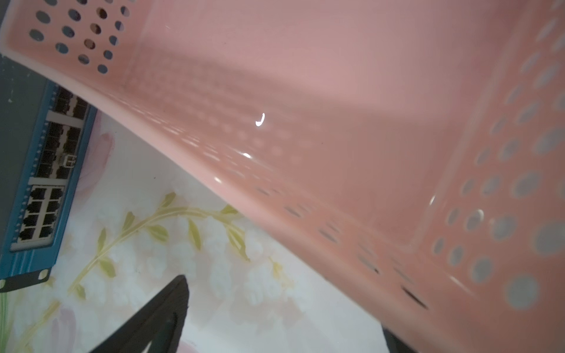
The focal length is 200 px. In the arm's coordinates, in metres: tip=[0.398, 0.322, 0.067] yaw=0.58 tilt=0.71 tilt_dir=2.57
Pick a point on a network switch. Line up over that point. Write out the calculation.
Network switch: at (45, 171)
Going straight down, the gripper lands at: (304, 261)
Error right in the image ~ -0.280 m
Error up in the image ~ 0.071 m
Image right, in the arm's axes = (cos(yaw), sin(yaw)) = (cos(0.58), sin(0.58)) = (0.836, 0.548)
Image up, in the arm's axes = (-sin(yaw), cos(yaw)) = (-0.548, 0.836)
Move = error right * image right + error up * image up = -0.280 * (0.836, 0.548) + 0.071 * (-0.548, 0.836) = (-0.273, -0.094) m
Target = tip + move = (0.398, 0.322) + (-0.273, -0.094) = (0.125, 0.228) m
Distance to move = sqrt((-0.273)**2 + (-0.094)**2) = 0.289 m
Lined up before moving (within 0.02 m)? 0.289 >= 0.02, so no
